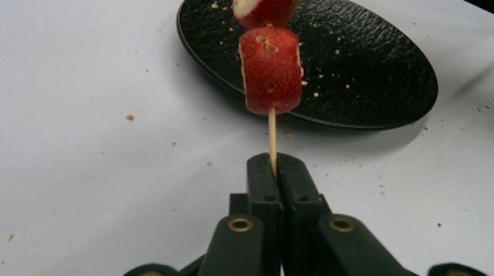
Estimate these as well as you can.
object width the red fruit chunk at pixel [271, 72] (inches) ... 0.7
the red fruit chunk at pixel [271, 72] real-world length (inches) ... 1.1
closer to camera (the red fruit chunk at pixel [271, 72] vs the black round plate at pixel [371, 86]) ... red fruit chunk
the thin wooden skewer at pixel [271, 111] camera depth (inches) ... 3.9
